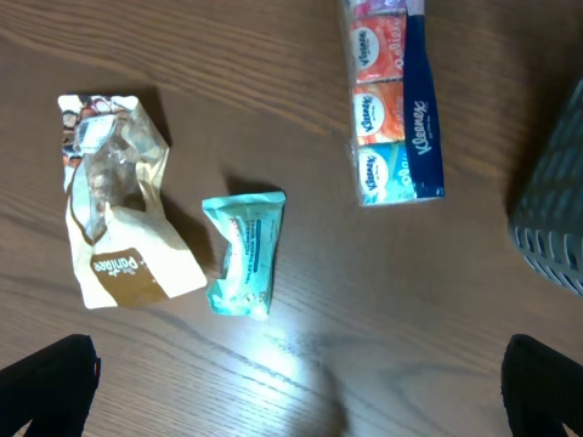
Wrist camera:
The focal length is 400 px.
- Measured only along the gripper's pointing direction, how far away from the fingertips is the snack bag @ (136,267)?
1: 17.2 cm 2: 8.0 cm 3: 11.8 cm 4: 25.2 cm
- 4
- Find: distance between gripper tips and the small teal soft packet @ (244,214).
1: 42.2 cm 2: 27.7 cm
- 2
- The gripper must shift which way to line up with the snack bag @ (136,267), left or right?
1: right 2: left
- 2
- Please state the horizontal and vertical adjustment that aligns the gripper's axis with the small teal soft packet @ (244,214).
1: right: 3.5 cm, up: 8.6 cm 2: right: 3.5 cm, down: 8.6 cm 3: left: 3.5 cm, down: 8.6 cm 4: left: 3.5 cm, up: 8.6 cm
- 3
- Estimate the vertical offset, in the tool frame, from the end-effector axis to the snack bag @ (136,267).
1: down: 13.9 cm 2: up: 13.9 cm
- 1
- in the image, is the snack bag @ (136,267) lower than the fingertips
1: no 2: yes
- 1
